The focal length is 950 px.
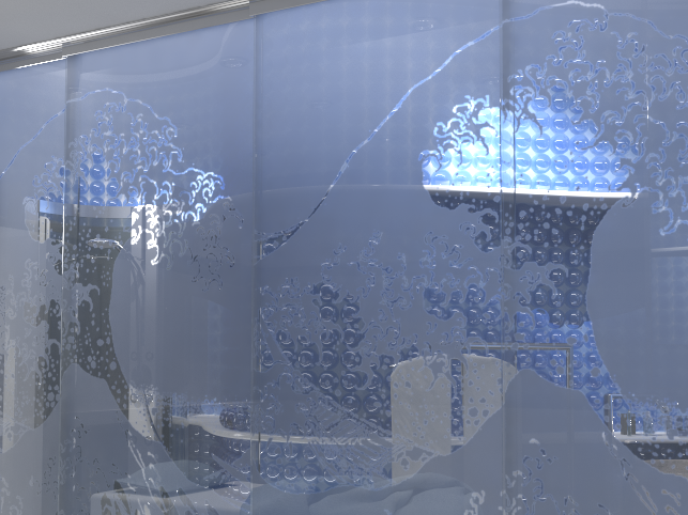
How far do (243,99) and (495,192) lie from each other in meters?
1.20

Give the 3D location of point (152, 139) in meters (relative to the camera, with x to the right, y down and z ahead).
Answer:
(-0.85, -0.53, 4.21)

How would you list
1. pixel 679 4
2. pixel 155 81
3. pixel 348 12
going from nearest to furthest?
pixel 679 4 → pixel 348 12 → pixel 155 81

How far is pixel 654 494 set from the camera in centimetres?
308

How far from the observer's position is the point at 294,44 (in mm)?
3888

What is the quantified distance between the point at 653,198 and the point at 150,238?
2.11 m

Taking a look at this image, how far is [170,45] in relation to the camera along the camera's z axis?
13.8 ft

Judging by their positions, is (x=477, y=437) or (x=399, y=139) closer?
(x=477, y=437)

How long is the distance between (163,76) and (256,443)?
1.67 meters

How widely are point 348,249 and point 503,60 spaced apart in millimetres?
897

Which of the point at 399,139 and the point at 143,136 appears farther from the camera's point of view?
the point at 143,136

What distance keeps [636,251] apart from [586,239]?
0.16 metres

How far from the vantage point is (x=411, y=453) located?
3.49 meters

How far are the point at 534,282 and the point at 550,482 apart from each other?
68cm

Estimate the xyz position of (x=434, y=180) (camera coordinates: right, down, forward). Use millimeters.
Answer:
(335, -286, 3557)

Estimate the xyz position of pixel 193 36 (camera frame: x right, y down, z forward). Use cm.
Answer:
(-66, -96, 416)

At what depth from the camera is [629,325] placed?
10.4 ft

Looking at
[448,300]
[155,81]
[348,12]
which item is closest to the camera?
[448,300]

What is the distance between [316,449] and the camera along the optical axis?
12.0ft

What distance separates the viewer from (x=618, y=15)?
3.29m

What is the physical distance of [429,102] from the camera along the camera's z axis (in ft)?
11.8

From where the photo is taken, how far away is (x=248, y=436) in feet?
12.6

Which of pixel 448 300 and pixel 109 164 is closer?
pixel 448 300
